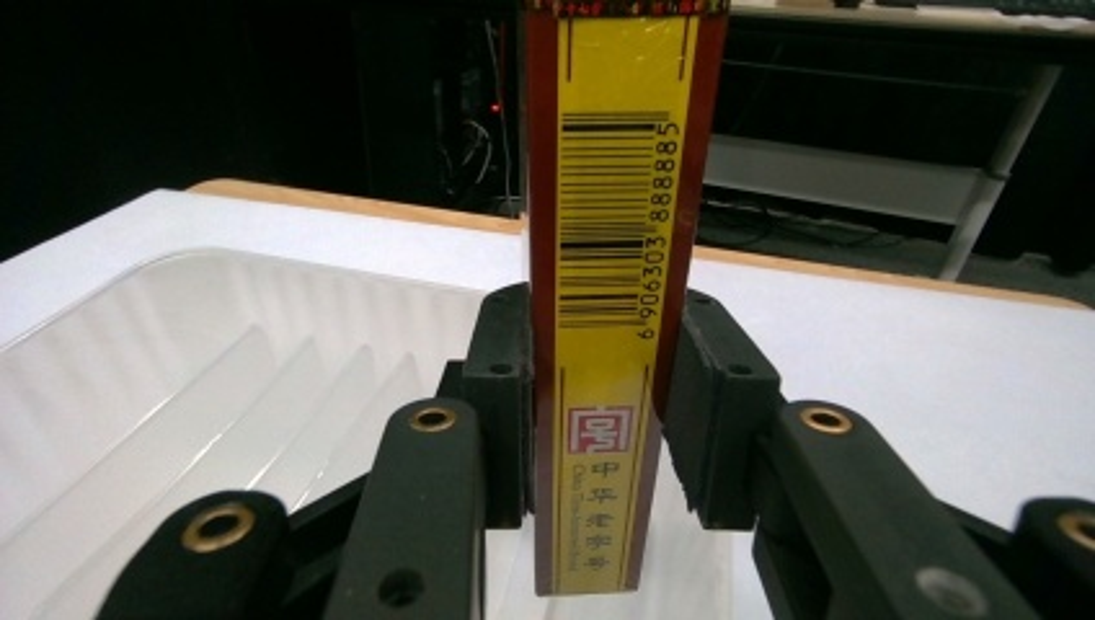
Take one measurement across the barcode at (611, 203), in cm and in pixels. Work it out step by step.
Actual span ≈ 3.0 cm
Edge pixels: (607, 325), (615, 111)
Span in pixels = √((615 - 607)² + (325 - 111)²) = 214 px
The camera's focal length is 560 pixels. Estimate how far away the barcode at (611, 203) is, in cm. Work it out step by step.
Distance = focal length × actual span / span in pixels = 560 × 3.0 / 214 = 7.9 cm
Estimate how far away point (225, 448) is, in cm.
24.7
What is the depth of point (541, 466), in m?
0.096
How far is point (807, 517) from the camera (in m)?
0.062
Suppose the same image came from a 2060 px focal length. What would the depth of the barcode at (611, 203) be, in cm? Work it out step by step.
Distance = focal length × actual span / span in pixels = 2060 × 3.0 / 214 = 28.9 cm
